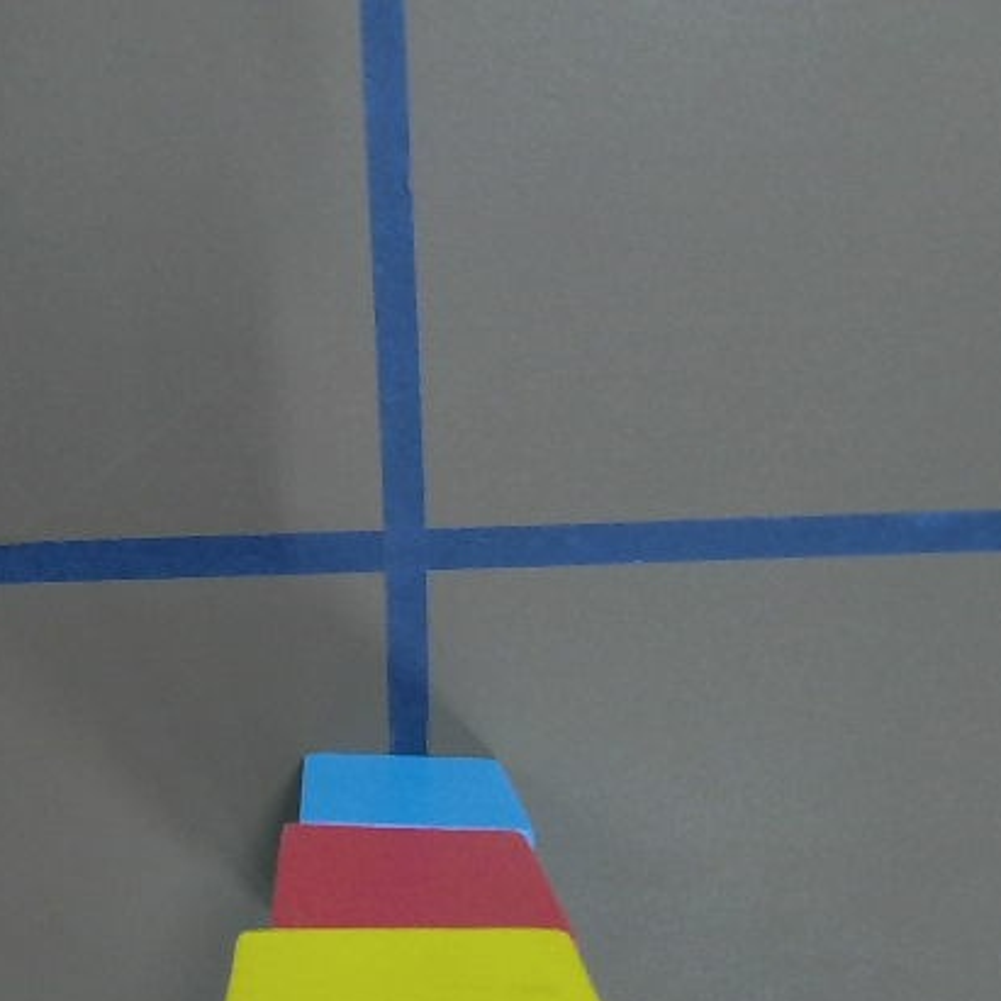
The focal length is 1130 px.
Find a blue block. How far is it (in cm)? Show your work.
Location: (349, 790)
Edges: (302, 782), (520, 802)
Size in pixels = √((520 - 302)² + (802 - 782)²) = 219 px
Actual size ≈ 4.9 cm
Depth = focal length × actual size / size in pixels = 1130 × 4.9 / 219 = 25.3 cm
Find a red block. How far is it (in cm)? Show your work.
Location: (344, 878)
Edges: (279, 875), (547, 879)
Size in pixels = √((547 - 279)² + (879 - 875)²) = 268 px
Actual size ≈ 4.9 cm
Depth = focal length × actual size / size in pixels = 1130 × 4.9 / 268 = 20.7 cm
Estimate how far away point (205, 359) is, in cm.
26.3
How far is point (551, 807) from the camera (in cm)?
28.0
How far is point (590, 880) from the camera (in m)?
0.283
